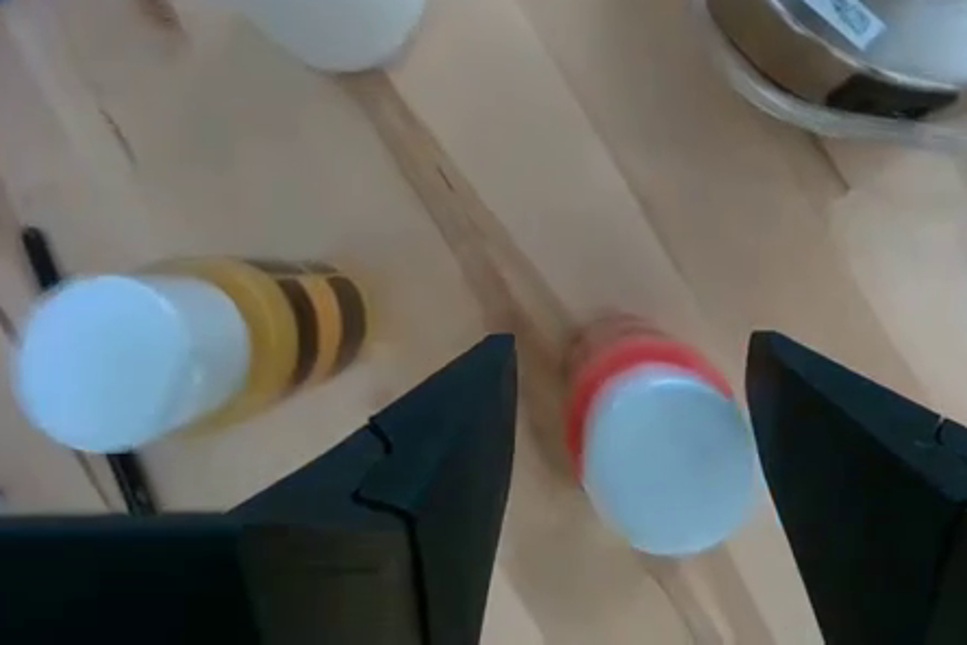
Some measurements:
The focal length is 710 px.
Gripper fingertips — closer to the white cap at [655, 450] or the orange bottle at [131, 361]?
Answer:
the white cap
